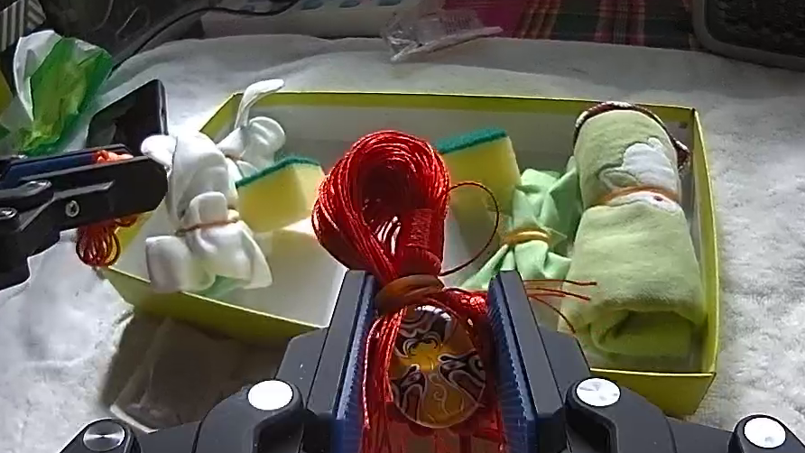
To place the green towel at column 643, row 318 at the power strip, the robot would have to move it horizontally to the left in the image.
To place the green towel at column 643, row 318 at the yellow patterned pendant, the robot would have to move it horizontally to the left in the image.
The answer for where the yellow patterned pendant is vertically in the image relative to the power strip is down.
